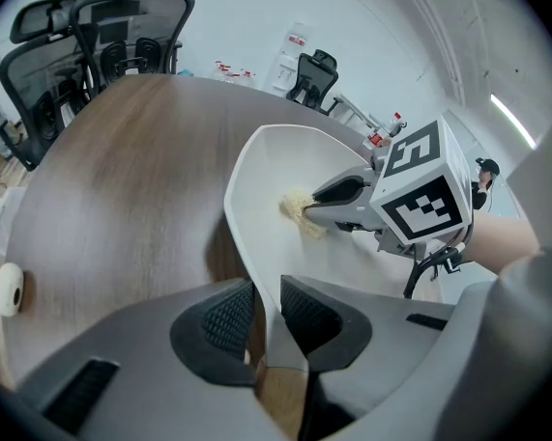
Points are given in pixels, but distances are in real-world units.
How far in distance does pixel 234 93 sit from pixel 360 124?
3.345 meters

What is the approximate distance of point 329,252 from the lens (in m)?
0.208

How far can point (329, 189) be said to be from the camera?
8.47 inches

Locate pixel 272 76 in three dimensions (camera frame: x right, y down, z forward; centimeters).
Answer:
(-2.3, -200.3, 149.7)

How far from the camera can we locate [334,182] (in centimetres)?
21.3

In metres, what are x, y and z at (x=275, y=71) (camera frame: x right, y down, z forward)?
(0.020, -2.042, 1.441)

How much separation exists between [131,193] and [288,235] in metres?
0.221

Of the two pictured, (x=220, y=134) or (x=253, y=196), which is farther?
(x=220, y=134)

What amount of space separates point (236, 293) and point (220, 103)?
429 mm

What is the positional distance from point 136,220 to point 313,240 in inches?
9.22

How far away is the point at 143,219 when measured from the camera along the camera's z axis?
0.463ft

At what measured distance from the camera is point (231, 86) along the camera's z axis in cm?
36.7

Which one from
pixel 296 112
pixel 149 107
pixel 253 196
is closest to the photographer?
pixel 253 196

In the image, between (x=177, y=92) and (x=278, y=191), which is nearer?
(x=278, y=191)

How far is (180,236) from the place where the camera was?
0.156m

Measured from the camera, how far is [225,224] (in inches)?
7.35

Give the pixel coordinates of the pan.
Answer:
(245,244)

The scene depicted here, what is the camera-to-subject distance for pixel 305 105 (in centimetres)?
149.6
